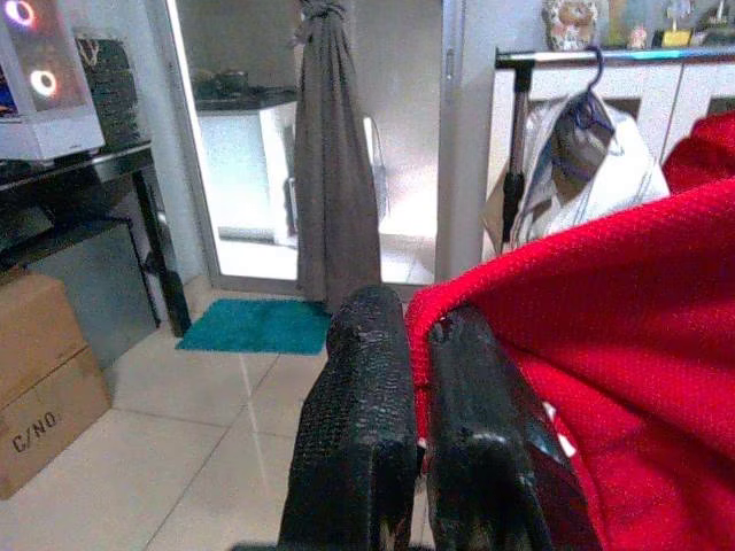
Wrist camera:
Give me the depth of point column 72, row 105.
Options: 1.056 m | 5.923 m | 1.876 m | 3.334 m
1.056 m
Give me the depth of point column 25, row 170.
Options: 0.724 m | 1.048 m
1.048 m
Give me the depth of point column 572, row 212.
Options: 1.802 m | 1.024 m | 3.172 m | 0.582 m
0.582 m
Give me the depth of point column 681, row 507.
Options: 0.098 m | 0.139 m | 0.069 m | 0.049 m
0.098 m
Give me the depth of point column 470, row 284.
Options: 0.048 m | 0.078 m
0.078 m
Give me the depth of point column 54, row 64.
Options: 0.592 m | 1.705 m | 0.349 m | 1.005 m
1.005 m
